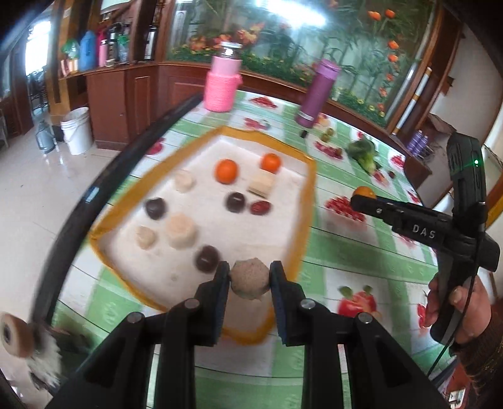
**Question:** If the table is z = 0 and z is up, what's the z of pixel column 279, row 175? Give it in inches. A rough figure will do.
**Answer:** 0

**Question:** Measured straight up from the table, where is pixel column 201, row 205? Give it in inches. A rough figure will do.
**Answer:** 0

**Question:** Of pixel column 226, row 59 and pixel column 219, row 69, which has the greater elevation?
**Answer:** pixel column 226, row 59

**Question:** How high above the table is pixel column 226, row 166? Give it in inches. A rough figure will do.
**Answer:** 1

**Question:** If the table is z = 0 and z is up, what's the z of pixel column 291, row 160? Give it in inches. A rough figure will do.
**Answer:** 1

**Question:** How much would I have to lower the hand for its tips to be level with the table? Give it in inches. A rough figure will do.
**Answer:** 3

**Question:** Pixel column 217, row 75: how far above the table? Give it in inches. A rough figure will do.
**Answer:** 4

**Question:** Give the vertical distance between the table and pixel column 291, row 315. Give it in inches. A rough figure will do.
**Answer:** 5

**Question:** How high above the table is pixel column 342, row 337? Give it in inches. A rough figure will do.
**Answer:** 5

